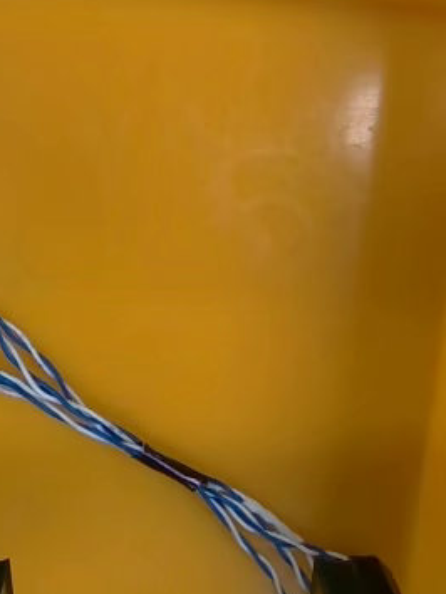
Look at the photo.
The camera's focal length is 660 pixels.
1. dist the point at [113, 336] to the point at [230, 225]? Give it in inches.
It comes to 1.5 in.
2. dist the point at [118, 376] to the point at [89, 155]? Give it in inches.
It comes to 2.0 in.
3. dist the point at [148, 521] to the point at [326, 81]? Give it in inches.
It comes to 4.5 in.
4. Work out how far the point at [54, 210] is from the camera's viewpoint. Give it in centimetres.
That's 14.6 cm.
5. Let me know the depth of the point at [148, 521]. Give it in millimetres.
Looks like 166 mm.
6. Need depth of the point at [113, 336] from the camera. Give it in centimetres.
The camera is 15.4 cm from the point at [113, 336].
